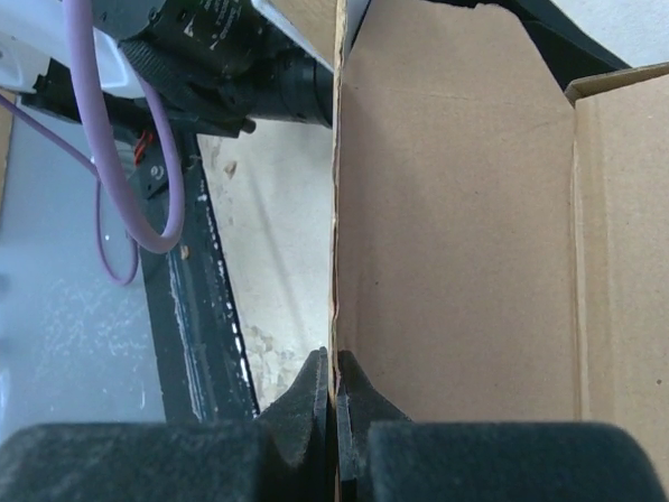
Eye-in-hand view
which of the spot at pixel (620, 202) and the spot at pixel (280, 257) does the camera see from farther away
the spot at pixel (280, 257)
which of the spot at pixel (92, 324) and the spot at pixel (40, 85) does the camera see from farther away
the spot at pixel (92, 324)
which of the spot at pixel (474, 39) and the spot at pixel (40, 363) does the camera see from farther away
the spot at pixel (40, 363)
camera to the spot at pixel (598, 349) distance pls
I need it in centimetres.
about 17.5 cm
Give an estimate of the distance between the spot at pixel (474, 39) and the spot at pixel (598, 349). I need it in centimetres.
about 12.3 cm
